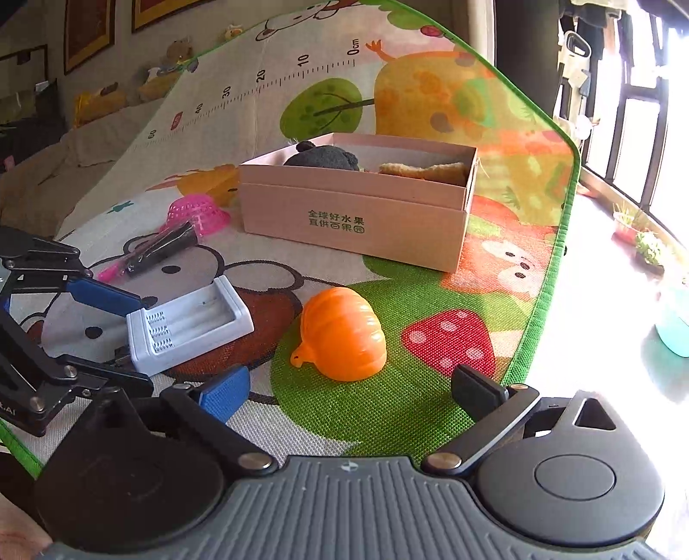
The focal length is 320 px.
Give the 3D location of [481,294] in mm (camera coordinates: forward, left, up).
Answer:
(215, -93, -3)

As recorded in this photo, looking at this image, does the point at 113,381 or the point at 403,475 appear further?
the point at 113,381

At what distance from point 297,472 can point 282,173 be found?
238 millimetres

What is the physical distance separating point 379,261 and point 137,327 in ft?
0.593

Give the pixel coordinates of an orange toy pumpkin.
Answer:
[342, 334]

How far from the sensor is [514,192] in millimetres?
368

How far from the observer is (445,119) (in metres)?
0.438

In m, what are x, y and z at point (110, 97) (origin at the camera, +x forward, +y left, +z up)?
(1.201, 1.364, 1.107)

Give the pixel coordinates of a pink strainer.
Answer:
(196, 213)

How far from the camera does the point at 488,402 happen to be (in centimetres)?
9.7

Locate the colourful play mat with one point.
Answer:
(431,388)

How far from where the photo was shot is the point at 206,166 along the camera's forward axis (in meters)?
0.550

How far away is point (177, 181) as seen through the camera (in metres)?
0.446

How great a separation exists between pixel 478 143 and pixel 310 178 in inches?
12.57

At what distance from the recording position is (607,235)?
1.577 meters

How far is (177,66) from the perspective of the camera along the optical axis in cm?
105.3

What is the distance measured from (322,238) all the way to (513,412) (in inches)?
8.45

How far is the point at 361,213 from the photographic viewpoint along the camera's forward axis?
0.773 ft

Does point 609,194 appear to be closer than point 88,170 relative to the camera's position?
No

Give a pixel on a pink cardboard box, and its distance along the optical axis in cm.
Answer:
(358, 216), 23.8 cm

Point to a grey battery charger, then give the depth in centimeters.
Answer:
(190, 323), 17.5 centimeters

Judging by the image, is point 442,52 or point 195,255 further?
point 442,52
